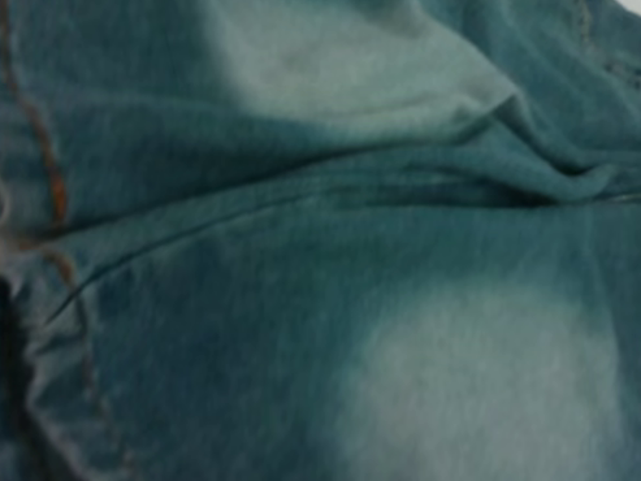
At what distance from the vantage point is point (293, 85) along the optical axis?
11.13 inches

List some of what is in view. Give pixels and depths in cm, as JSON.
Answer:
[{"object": "leg hem", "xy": [20, 125], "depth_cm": 19.2}]

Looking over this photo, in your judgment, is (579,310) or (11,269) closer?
(11,269)

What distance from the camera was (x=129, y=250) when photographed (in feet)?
0.67

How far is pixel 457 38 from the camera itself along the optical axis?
1.129ft

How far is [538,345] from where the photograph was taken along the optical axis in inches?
12.70

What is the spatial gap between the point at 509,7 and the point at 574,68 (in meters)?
0.05

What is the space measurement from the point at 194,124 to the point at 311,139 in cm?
4.4

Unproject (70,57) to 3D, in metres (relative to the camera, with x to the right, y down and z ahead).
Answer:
(-0.074, -0.054, 0.236)

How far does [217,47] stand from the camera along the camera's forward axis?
0.891 ft

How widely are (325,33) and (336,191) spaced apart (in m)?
0.09

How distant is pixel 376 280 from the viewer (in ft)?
0.87

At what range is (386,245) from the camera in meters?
0.27

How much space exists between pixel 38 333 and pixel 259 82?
4.85 inches

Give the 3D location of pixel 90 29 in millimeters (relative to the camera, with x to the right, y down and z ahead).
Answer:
(-70, -65, 244)

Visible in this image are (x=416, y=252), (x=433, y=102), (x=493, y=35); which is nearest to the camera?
(x=416, y=252)

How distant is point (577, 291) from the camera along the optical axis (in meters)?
0.35

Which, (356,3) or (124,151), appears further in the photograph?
(356,3)
